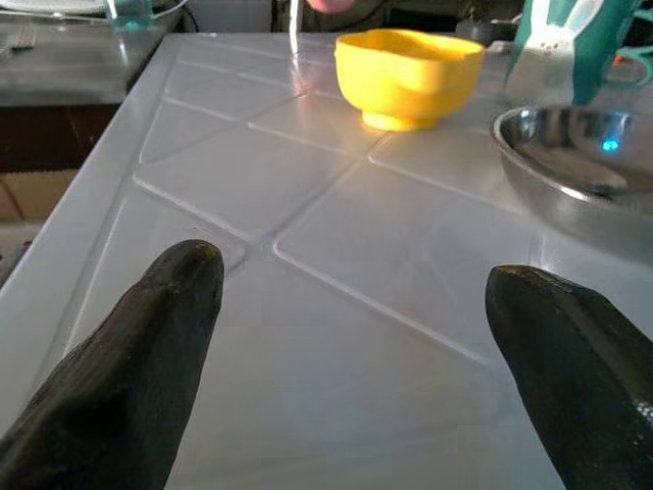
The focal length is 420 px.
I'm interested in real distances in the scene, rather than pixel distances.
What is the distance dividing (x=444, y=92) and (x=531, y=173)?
3.87 inches

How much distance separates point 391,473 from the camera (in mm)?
104

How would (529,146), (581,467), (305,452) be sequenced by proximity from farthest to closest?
1. (529,146)
2. (305,452)
3. (581,467)

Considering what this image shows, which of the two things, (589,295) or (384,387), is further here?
(384,387)

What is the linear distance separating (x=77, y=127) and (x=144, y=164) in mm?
239

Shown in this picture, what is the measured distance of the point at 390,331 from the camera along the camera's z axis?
14.4 cm

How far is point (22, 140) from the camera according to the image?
42.5 centimetres

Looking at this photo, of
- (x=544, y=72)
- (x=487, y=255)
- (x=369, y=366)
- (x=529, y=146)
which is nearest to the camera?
(x=369, y=366)

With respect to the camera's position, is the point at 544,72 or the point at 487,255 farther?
the point at 544,72

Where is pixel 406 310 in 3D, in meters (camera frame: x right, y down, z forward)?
(0.029, 0.025, 0.153)

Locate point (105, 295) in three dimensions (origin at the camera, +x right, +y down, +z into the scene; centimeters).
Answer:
(-8.2, 1.9, 15.1)

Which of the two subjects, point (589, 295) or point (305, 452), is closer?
point (589, 295)

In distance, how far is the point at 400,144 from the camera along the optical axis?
0.938 ft

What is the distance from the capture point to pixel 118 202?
0.685 ft

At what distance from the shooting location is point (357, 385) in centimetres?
12.5

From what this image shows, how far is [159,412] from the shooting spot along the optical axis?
0.216ft

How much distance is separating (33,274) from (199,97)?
0.829 feet

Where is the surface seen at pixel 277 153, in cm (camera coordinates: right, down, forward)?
(-3.4, -5.8, 26.8)

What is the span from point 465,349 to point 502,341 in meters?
0.05

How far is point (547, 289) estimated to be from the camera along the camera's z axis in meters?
0.08

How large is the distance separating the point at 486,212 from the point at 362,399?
0.435ft

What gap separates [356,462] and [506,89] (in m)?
0.37

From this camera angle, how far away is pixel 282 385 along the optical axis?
0.405ft
